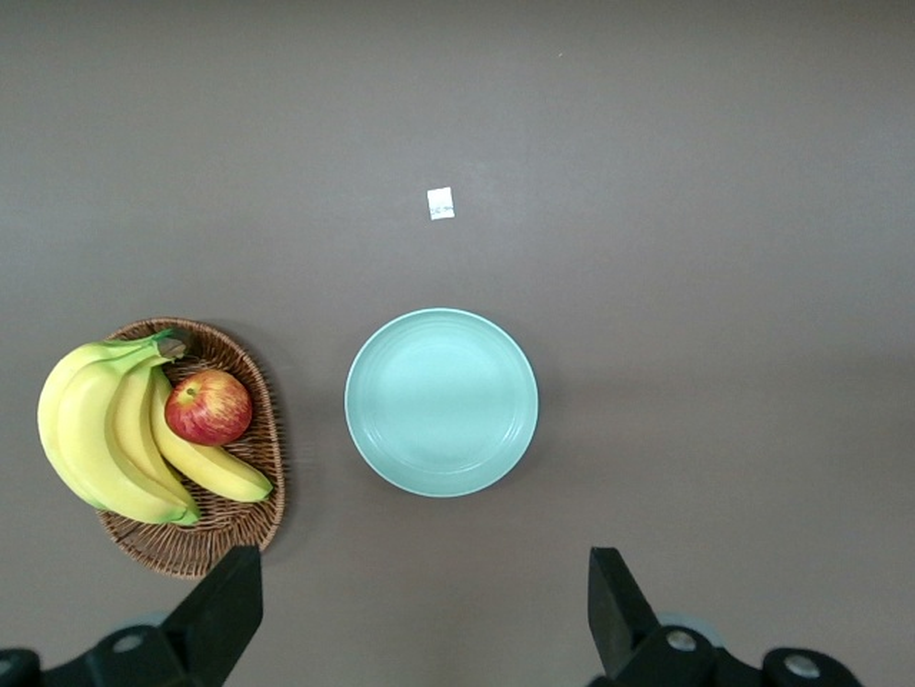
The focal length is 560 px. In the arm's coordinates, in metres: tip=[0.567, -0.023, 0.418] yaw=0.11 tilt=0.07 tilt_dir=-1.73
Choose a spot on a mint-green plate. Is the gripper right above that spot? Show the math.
Mint-green plate: pixel (439, 382)
Going straight down, the gripper lands at: (460, 346)
Gap right in the picture ≈ -0.023 m
Gap up in the picture ≈ -0.040 m
Picture right, in the arm's axes = (cos(yaw), sin(yaw)) = (cos(0.11), sin(0.11)) = (0.994, 0.110)
Picture up, in the arm's axes = (-sin(yaw), cos(yaw)) = (-0.110, 0.994)
Move = gap right × picture right + gap up × picture up = -0.023 × (0.994, 0.110) + (-0.040) × (-0.110, 0.994) = (-0.018, -0.042) m
New position = tip + move = (0.567, -0.023) + (-0.018, -0.042) = (0.549, -0.065) m
Distance to move = √((-0.018)² + (-0.042)²) = 0.046 m
Lined up (within 0.02 m)? 0.046 ≥ 0.02, so no
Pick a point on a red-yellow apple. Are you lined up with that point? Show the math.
Red-yellow apple: pixel (208, 408)
Going straight down, the gripper lands at: (460, 346)
Gap right in the picture ≈ -0.237 m
Gap up in the picture ≈ -0.045 m
Picture right, in the arm's axes = (cos(yaw), sin(yaw)) = (cos(0.11), sin(0.11)) = (0.994, 0.110)
Picture up, in the arm's axes = (-sin(yaw), cos(yaw)) = (-0.110, 0.994)
Move = gap right × picture right + gap up × picture up = -0.237 × (0.994, 0.110) + (-0.045) × (-0.110, 0.994) = (-0.231, -0.071) m
New position = tip + move = (0.567, -0.023) + (-0.231, -0.071) = (0.336, -0.094) m
Distance to move = √((-0.231)² + (-0.071)²) = 0.242 m
Lined up (within 0.02 m)? 0.242 ≥ 0.02, so no
